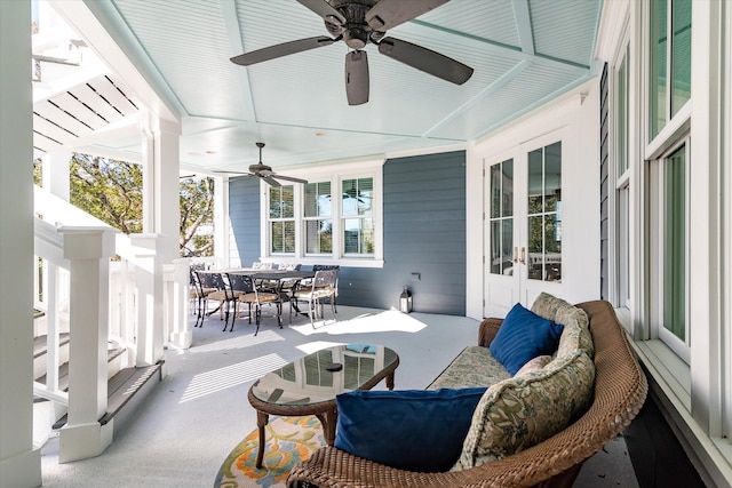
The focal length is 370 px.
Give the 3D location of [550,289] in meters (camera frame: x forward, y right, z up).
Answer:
(4.37, 2.17, -0.54)

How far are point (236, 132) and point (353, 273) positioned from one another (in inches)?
129

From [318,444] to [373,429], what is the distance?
4.82 ft

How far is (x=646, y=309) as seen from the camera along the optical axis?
1751 millimetres

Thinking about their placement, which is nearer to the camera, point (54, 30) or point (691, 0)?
point (691, 0)

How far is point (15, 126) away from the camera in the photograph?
1.77 m

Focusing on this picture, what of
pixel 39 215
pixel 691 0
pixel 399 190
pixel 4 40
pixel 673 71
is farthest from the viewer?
pixel 399 190

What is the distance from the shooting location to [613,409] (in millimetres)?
874

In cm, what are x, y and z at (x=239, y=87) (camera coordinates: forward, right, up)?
(384, -131, 162)

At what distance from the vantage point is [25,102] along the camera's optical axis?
1.81 meters

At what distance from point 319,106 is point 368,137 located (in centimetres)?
145

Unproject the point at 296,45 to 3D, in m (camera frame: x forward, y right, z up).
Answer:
(2.22, -0.41, 1.19)

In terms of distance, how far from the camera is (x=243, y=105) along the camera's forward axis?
4332 millimetres

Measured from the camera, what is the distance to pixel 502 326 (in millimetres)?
2580

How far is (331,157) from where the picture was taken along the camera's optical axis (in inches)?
275

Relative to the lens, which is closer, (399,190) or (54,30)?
(54,30)

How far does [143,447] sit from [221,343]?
2.43 metres

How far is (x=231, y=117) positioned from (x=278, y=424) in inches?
148

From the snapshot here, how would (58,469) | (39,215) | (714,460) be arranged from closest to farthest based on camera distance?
(714,460) < (58,469) < (39,215)

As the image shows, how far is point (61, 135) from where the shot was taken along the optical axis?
14.4ft

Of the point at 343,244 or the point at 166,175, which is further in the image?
the point at 343,244

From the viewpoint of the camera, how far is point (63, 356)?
2949mm

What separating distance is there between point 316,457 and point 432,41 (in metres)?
3.05
